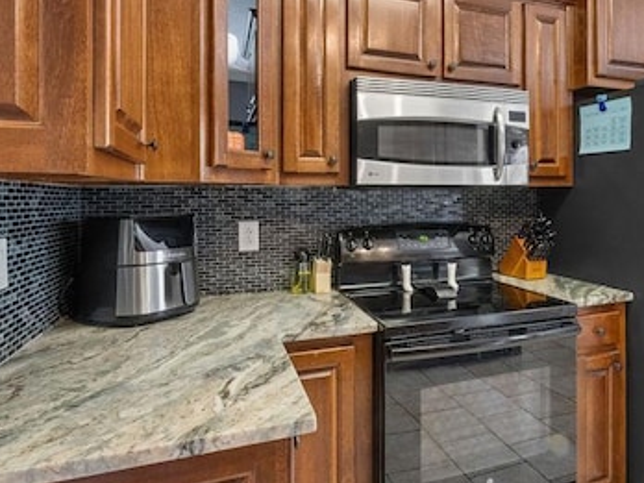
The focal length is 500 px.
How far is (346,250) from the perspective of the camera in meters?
2.21

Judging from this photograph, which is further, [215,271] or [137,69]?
[215,271]

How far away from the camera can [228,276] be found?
88.0 inches

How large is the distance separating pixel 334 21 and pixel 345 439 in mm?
1488

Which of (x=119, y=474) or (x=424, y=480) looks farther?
(x=424, y=480)

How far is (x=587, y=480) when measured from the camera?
1.95m

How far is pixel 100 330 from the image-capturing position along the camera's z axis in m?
1.79

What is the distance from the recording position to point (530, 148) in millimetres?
2134

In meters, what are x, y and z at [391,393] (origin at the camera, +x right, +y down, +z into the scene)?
(0.24, 0.48, 1.65)

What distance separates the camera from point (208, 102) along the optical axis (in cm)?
151

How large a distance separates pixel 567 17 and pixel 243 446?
2.18m

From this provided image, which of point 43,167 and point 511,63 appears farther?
point 511,63

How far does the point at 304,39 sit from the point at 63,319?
128cm

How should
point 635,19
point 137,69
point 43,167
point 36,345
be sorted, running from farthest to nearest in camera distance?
1. point 635,19
2. point 36,345
3. point 137,69
4. point 43,167

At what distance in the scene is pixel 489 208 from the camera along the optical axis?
245 centimetres

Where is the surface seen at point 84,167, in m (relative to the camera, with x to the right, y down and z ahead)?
(-0.39, -0.13, 0.93)

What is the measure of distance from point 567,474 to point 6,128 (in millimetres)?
1997

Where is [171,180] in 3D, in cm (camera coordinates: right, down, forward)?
(-39, -17, 146)

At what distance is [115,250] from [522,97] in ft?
5.51

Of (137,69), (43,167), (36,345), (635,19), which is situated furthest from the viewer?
(635,19)

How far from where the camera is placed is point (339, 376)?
1681 mm

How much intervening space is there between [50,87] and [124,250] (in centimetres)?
92

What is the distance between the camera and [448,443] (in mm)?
1714
